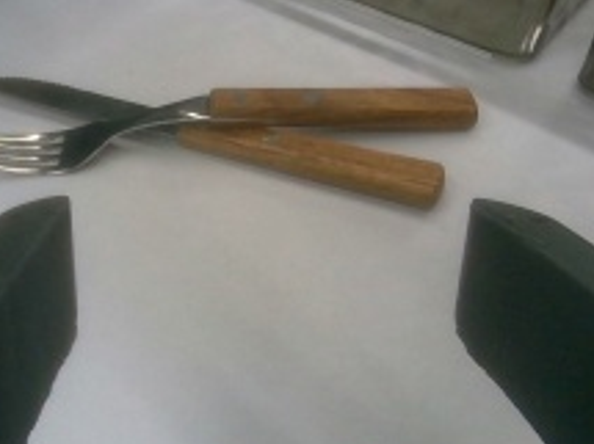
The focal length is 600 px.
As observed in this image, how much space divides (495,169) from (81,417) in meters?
0.16

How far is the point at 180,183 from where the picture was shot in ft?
0.73

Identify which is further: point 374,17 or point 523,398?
point 374,17

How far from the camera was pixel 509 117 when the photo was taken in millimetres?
240

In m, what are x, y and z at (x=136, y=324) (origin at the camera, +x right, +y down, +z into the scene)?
(-0.051, 0.033, 0.188)

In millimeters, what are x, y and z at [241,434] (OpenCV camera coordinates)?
(-16, 59, 168)

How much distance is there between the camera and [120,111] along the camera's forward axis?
9.46 inches

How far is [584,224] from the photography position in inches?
8.23

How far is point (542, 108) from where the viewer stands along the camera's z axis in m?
0.24

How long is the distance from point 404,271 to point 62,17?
217 millimetres

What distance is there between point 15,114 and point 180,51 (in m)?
0.08

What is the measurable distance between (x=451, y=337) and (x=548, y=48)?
14.4 centimetres

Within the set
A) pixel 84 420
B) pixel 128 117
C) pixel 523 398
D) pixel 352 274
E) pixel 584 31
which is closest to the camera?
pixel 523 398

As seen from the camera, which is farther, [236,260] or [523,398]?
[236,260]

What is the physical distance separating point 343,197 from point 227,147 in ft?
0.15

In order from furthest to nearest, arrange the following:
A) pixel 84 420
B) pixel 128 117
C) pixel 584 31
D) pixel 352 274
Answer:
pixel 584 31 > pixel 128 117 > pixel 352 274 > pixel 84 420

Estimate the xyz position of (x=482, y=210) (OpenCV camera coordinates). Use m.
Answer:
(0.029, -0.002, 0.100)

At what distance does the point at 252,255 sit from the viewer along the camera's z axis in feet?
0.67

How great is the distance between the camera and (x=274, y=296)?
0.19 m

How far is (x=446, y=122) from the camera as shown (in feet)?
0.76

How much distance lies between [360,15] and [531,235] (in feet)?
0.71

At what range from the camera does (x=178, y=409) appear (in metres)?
0.17

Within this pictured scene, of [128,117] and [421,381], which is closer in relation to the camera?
[421,381]
